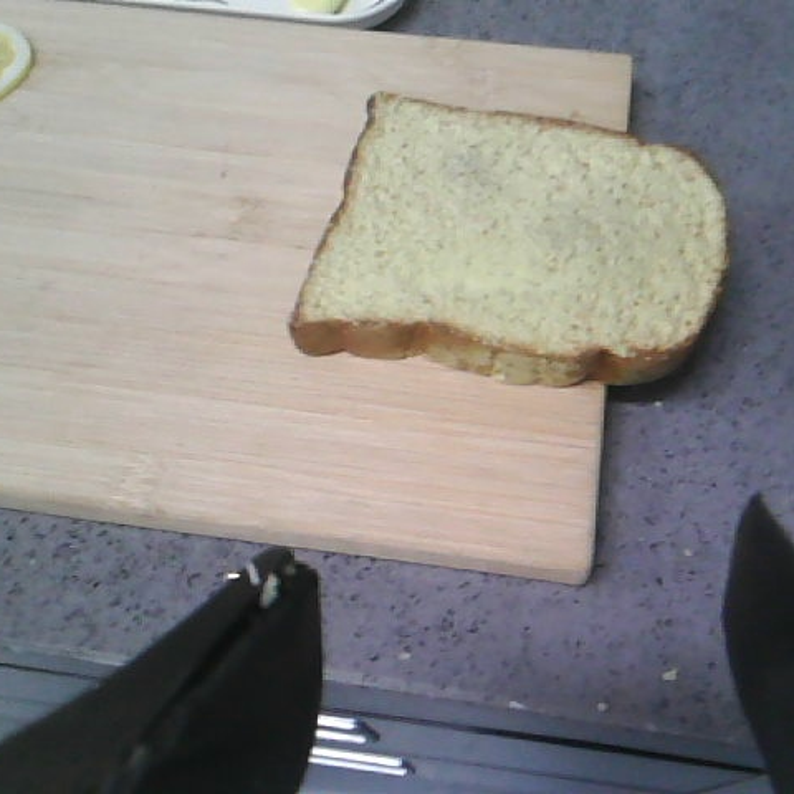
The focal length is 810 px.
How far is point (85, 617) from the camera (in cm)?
25.3
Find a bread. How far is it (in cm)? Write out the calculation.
Location: (511, 247)
Opposite edges: (330, 221), (721, 282)
Size in the image = √((721 - 330)² + (282 - 221)²) = 396 px
Actual size ≈ 13.9 cm
Depth = focal length × actual size / size in the image = 810 × 13.9 / 396 = 28.4 cm
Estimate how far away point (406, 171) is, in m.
0.306
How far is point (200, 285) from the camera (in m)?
0.298
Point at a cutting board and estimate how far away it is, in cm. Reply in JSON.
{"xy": [162, 164], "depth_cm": 32.9}
